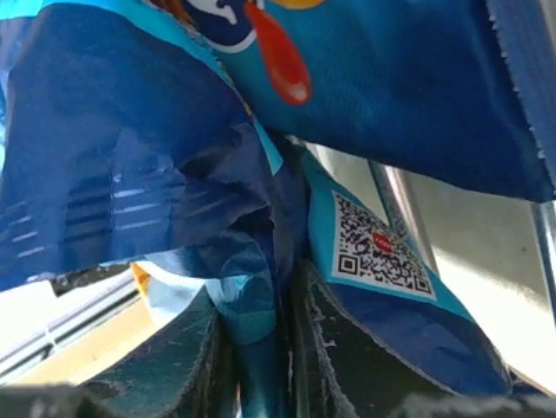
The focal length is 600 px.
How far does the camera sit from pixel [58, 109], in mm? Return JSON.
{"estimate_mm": 104}
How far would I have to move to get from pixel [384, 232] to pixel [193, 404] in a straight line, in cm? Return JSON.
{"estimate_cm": 8.1}
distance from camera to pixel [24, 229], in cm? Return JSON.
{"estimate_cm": 9.9}
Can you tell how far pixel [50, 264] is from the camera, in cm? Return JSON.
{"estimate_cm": 9.7}
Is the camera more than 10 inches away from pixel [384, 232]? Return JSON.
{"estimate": false}
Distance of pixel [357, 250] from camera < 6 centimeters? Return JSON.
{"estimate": false}
